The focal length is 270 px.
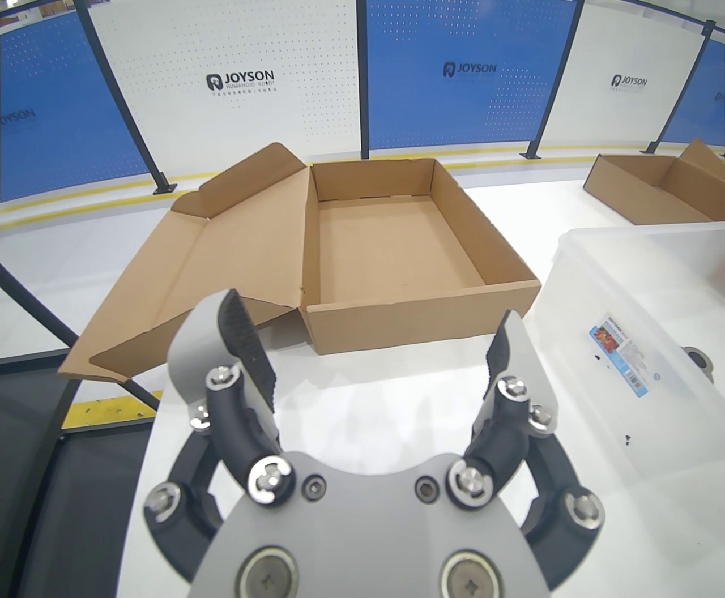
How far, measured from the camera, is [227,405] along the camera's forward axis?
0.252ft

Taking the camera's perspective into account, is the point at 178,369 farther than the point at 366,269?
No

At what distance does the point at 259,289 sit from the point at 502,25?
7.368 ft

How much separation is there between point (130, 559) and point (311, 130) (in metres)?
2.065

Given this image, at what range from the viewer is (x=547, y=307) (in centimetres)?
27.1

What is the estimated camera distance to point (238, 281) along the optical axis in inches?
12.04

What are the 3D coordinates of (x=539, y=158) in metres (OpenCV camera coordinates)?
(1.382, -1.107, 2.053)

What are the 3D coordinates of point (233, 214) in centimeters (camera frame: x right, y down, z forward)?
(-21.6, -14.2, 44.8)

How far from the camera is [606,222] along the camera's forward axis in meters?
0.434

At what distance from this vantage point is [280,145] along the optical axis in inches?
16.30

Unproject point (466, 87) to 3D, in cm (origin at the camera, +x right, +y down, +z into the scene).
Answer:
(68.3, -140.3, 172.3)

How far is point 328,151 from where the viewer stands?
1.883 meters

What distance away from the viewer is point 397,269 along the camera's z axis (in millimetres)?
363

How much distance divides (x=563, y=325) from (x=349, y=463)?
231 millimetres

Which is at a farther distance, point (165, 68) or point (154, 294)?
point (165, 68)

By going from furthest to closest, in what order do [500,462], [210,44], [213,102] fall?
[213,102] → [210,44] → [500,462]

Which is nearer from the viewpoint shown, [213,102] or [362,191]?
[362,191]

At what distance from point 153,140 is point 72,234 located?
74.4 centimetres

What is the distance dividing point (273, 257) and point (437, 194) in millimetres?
305

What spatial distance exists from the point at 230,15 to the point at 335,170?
1.655 meters

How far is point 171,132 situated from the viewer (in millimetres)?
1604

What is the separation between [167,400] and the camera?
0.250 metres

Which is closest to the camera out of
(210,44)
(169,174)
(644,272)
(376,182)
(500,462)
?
(500,462)
